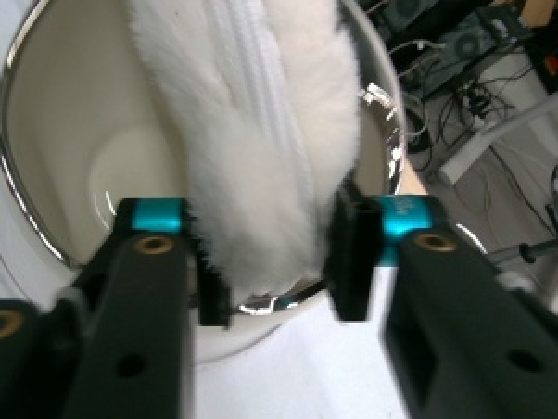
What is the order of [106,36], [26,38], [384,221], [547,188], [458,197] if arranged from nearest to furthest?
[384,221] → [26,38] → [106,36] → [458,197] → [547,188]

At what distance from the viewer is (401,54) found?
142.3 cm

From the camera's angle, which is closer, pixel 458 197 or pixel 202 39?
pixel 202 39

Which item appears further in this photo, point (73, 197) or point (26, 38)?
point (73, 197)

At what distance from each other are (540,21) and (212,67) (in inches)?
100.24

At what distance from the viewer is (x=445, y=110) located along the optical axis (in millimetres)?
1633

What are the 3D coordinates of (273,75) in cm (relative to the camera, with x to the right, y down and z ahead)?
(-0.1, -3.0, 9.0)

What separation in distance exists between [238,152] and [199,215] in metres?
0.02

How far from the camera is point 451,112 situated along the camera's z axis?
5.433 feet

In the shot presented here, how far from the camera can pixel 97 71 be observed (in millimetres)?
141

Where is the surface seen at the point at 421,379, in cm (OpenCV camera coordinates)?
(2.3, 2.8, 6.8)

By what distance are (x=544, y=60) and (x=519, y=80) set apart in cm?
26.3

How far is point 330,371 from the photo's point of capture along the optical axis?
0.21 meters

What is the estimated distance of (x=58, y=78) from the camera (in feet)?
0.42

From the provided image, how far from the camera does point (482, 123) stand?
1.69 m

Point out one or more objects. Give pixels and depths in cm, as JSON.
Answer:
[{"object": "white fluffy cloth", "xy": [260, 123], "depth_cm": 9.0}]

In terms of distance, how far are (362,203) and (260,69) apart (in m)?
0.04

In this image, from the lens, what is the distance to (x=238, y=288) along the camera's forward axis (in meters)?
0.09
